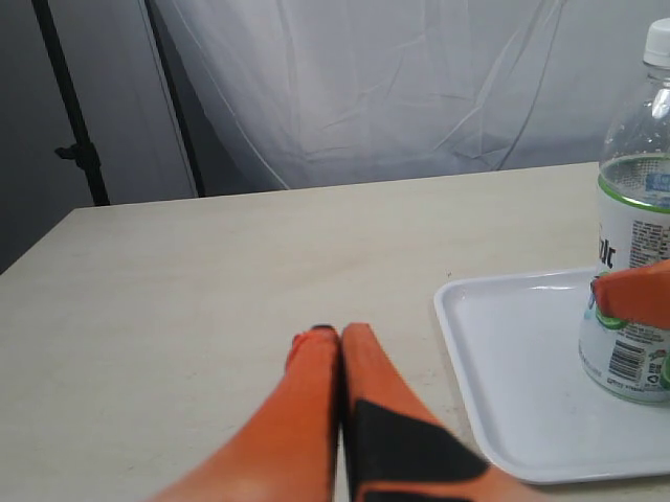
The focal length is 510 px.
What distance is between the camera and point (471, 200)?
643 millimetres

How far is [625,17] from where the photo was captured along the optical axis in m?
0.70

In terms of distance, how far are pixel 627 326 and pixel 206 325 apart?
12.99 inches

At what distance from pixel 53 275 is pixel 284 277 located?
264mm

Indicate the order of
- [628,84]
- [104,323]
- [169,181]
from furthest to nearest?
[169,181], [628,84], [104,323]

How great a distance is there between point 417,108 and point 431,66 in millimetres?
61

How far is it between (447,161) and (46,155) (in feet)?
2.52

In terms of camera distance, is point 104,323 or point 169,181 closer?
point 104,323

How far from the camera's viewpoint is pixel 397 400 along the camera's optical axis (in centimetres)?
8.4

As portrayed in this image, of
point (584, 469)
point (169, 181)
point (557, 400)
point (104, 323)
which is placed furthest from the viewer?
point (169, 181)

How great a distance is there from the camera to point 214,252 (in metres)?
0.59

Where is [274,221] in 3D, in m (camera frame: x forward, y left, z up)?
(0.648, 0.073, 0.008)

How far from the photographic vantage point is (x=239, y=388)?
0.39m

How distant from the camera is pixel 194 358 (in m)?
0.43

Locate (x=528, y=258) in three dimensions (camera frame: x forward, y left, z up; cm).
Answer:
(51.5, -19.4, -3.1)

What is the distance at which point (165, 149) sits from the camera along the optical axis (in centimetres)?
89.7

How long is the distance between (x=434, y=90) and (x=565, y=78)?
0.18 meters

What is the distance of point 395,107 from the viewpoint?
0.76 metres

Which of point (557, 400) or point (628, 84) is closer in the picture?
point (557, 400)

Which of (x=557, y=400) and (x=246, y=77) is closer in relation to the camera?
(x=557, y=400)

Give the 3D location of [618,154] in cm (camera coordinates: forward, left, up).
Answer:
(29.2, -16.0, 4.1)

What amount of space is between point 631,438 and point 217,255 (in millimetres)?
421

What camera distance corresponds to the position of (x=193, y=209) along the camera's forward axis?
27.69 inches
